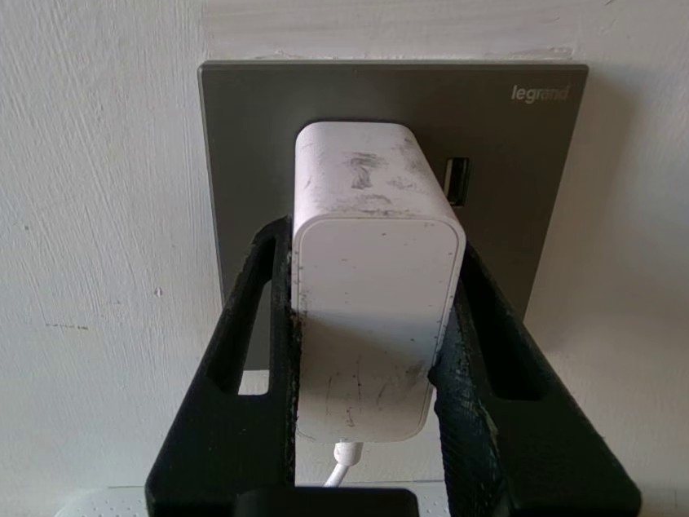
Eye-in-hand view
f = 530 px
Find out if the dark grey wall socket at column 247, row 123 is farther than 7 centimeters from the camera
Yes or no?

yes

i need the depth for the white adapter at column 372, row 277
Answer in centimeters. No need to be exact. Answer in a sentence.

The distance between the lens and the white adapter at column 372, row 277 is 10 centimeters.

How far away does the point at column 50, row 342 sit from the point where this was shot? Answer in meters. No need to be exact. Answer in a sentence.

Measured from the camera, the point at column 50, row 342 is 0.16 meters away.

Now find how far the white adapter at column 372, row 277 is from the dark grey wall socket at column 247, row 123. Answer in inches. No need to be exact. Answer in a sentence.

Between the dark grey wall socket at column 247, row 123 and the white adapter at column 372, row 277, the distance is 2 inches.

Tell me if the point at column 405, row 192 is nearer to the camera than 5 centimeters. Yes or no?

no

